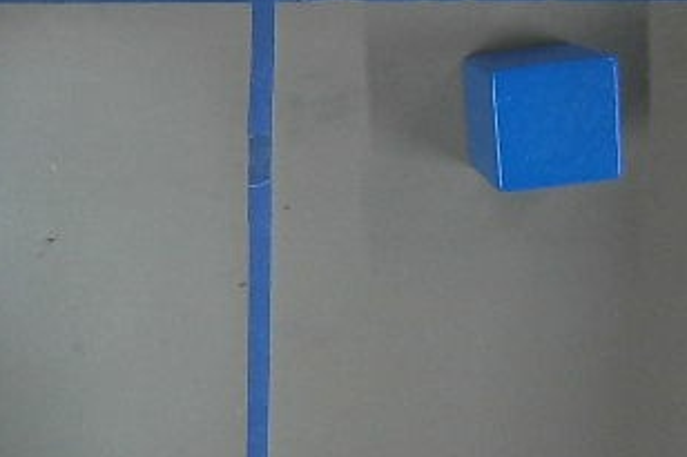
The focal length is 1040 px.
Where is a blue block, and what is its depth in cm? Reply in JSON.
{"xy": [545, 103], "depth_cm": 40.3}
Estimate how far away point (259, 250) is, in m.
0.467
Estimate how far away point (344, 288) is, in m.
0.471
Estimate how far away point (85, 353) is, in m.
0.477
